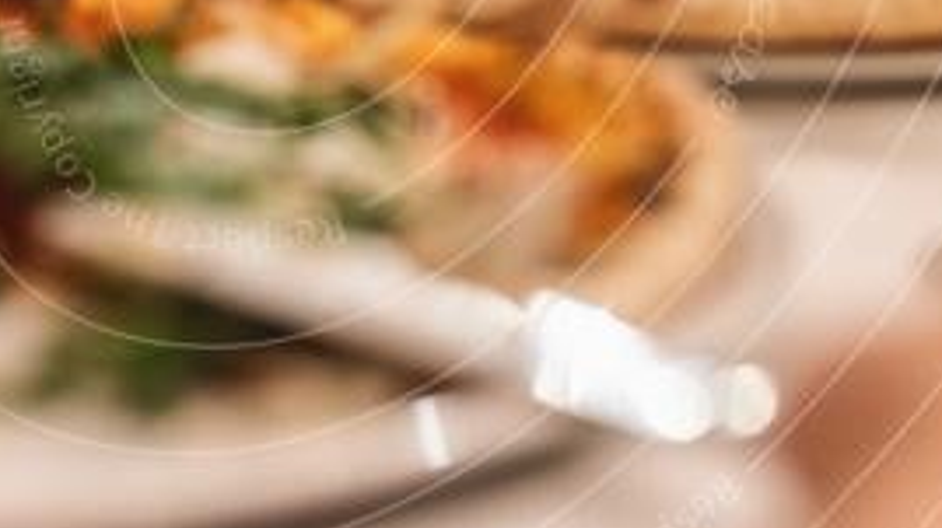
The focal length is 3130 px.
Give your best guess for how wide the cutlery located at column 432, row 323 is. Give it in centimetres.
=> 1.7 cm
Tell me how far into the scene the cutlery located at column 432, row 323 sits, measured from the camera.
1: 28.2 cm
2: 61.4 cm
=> 2
